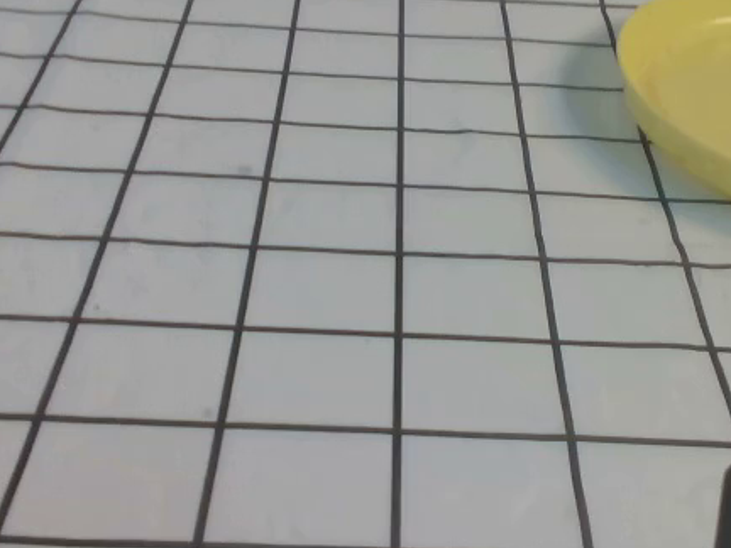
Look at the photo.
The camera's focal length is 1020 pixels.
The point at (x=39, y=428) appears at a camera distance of 281 mm.
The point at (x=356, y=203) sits 362 mm from the camera.
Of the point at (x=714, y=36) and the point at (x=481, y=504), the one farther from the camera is the point at (x=714, y=36).
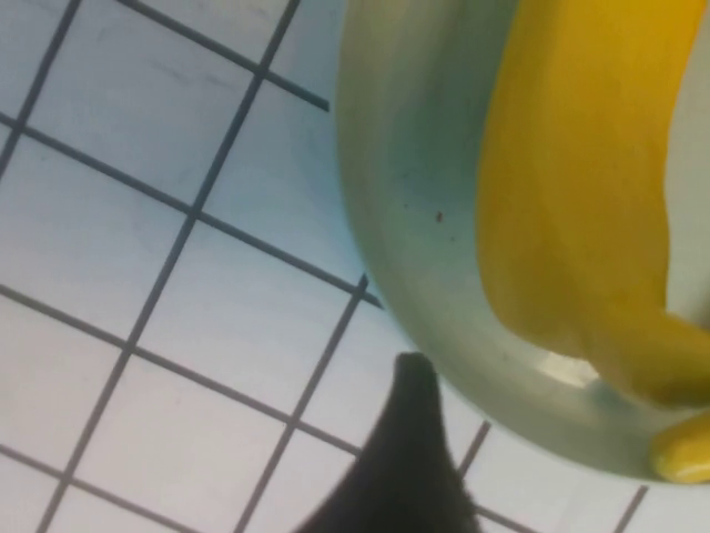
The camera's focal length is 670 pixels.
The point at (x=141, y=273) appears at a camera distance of 183 mm.
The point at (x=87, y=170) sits 179 mm from the camera.
